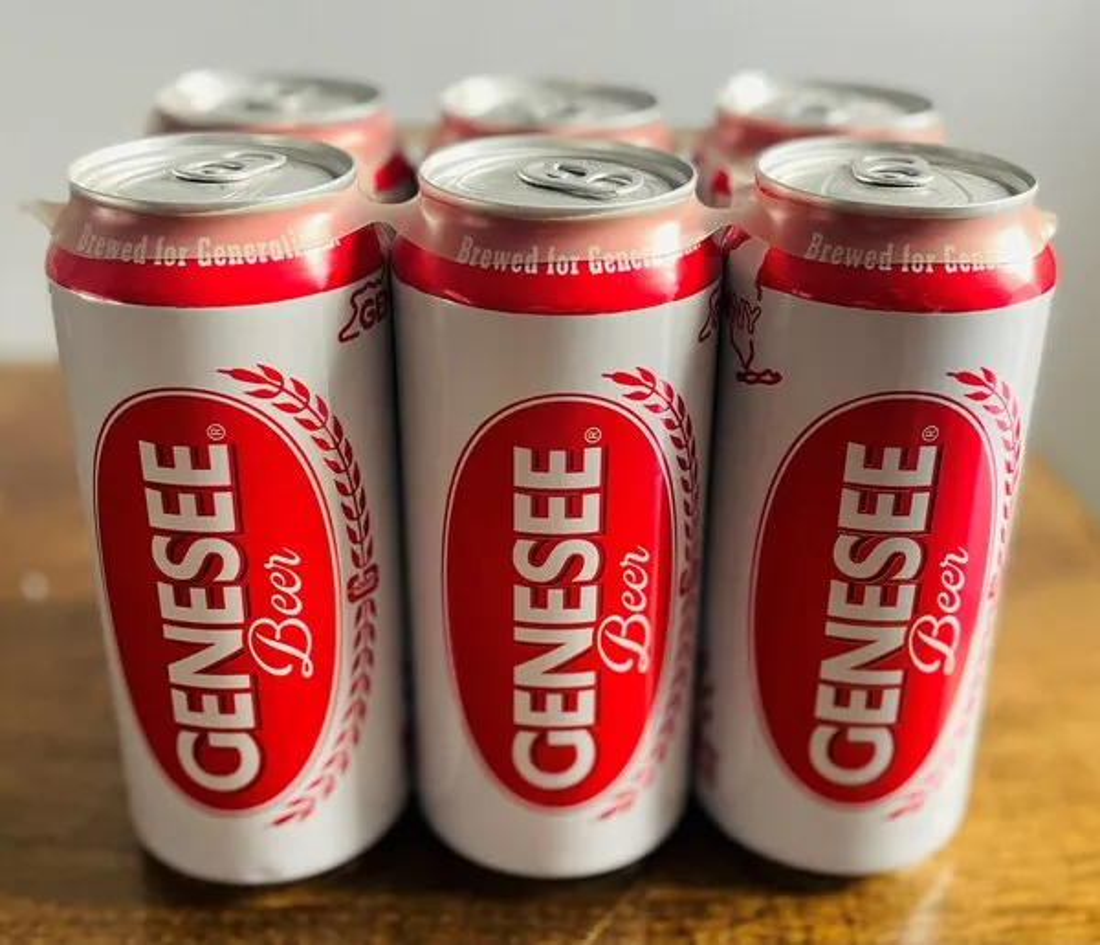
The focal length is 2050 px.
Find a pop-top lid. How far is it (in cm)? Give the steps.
Location: (209, 173)
Opposite edges: (70, 177), (352, 169)
Span in pixels = sqrt((352 - 70)^2 + (177 - 169)^2) = 282 px
Physical span: about 5.8 cm
Depth = focal length * physical span / span in pixels = 2050 * 5.8 / 282 = 42.2 cm
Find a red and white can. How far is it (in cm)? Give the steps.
Location: (239, 492)
Opposite edges: (200, 134), (277, 878)
Span in pixels = sqrt((277 - 200)^2 + (878 - 134)^2) = 748 px
Physical span: about 15.1 cm
Depth = focal length * physical span / span in pixels = 2050 * 15.1 / 748 = 41.4 cm
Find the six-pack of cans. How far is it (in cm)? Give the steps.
Location: (545, 468)
Opposite edges: (83, 468), (1022, 461)
Span in pixels = sqrt((1022 - 83)^2 + (468 - 461)^2) = 939 px
Physical span: about 19.2 cm
Depth = focal length * physical span / span in pixels = 2050 * 19.2 / 939 = 41.9 cm
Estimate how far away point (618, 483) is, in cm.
41.3
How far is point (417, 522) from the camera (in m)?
0.432
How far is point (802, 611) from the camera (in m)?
0.431
